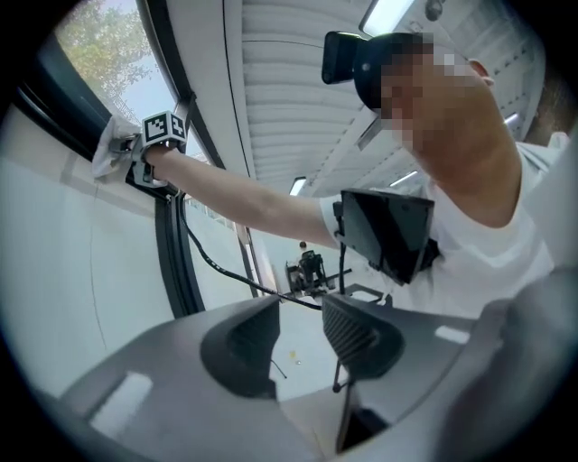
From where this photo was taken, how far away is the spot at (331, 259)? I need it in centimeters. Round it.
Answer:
306 cm
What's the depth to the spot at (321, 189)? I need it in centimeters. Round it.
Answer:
332 cm
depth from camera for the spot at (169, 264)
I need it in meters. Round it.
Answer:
0.35 m
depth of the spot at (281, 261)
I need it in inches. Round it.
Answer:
113 in
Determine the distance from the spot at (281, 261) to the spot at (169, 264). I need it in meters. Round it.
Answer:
2.59 m
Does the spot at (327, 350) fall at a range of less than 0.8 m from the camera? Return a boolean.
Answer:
false
